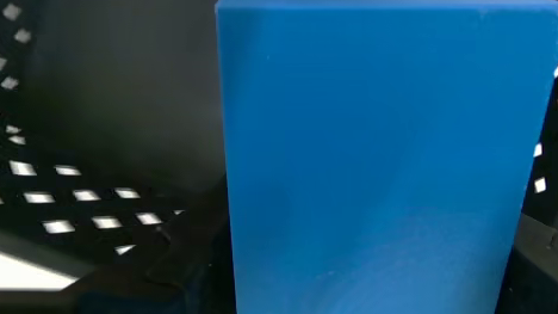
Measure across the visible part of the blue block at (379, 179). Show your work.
Actual span ≈ 4.1 cm
Edges: (228, 179), (527, 179)
Apparent span = 527 - 228 = 299 px
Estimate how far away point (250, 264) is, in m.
0.070
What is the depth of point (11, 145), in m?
0.196
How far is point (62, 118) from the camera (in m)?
0.212
